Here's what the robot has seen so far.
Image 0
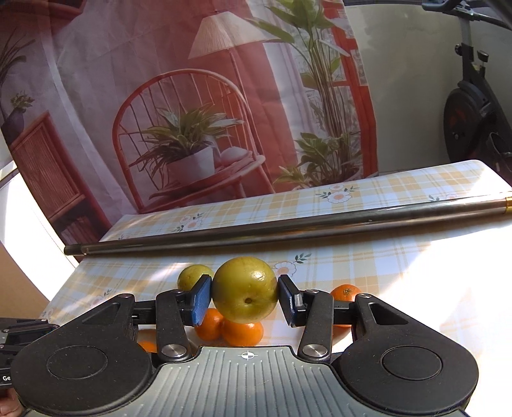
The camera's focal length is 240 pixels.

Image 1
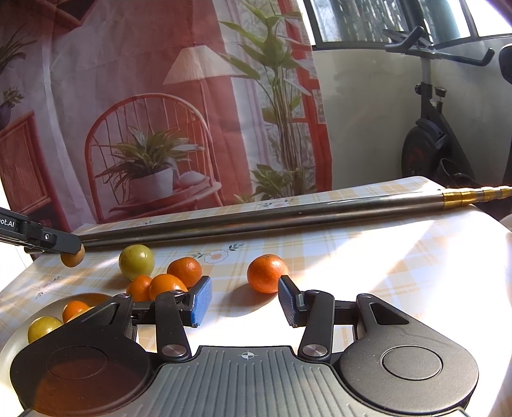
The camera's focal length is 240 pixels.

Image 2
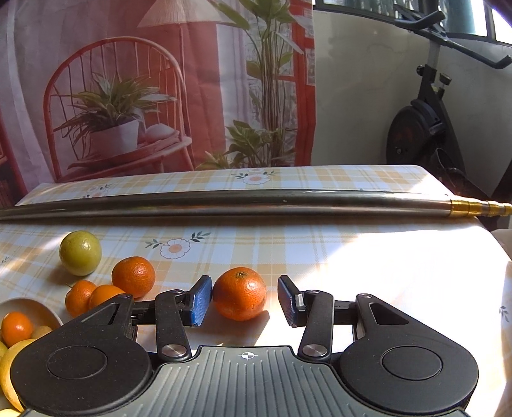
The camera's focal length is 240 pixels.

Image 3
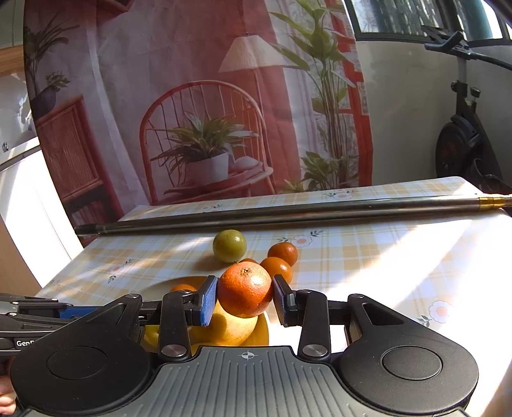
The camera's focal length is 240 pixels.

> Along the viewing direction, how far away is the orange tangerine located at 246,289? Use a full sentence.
The distance from the camera to the orange tangerine located at 246,289 is 4.8 in.
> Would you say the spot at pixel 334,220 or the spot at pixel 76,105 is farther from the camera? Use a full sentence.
When the spot at pixel 334,220 and the spot at pixel 76,105 are compared by camera distance, the farther is the spot at pixel 76,105.
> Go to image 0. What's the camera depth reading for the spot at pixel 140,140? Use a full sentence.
In camera coordinates, the spot at pixel 140,140 has a depth of 23.4 in.
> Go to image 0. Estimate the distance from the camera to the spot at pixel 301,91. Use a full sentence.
The range from the camera to the spot at pixel 301,91 is 26.2 in.
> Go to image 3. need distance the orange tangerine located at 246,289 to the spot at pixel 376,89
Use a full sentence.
A straight line from the orange tangerine located at 246,289 to the spot at pixel 376,89 would be 54.6 in long.
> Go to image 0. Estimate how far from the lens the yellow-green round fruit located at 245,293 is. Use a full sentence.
As far as I can tell, the yellow-green round fruit located at 245,293 is 4.8 in from the camera.
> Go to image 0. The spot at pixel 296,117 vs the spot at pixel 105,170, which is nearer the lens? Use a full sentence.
Looking at the spot at pixel 296,117 and the spot at pixel 105,170, what sits nearer the lens is the spot at pixel 105,170.
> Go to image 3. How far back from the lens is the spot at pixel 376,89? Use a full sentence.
In camera coordinates, the spot at pixel 376,89 has a depth of 40.1 in.
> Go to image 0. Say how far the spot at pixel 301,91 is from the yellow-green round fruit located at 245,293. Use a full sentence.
Taking depth into account, the spot at pixel 301,91 and the yellow-green round fruit located at 245,293 are 28.9 in apart.
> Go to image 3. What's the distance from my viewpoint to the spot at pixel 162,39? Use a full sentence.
The spot at pixel 162,39 has a depth from the camera of 21.0 in.
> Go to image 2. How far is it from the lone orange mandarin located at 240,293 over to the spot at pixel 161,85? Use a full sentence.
The estimated distance from the spot at pixel 161,85 to the lone orange mandarin located at 240,293 is 24.2 in.
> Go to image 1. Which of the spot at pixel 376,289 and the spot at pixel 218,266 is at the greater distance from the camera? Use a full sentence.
Of the spot at pixel 376,289 and the spot at pixel 218,266, the one sitting further away is the spot at pixel 218,266.
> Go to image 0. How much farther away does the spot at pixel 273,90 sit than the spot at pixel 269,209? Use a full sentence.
Along the viewing axis, the spot at pixel 273,90 lies beyond the spot at pixel 269,209 by 9.5 in.
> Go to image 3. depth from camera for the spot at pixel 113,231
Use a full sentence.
From the lens, the spot at pixel 113,231 is about 20.7 in away.
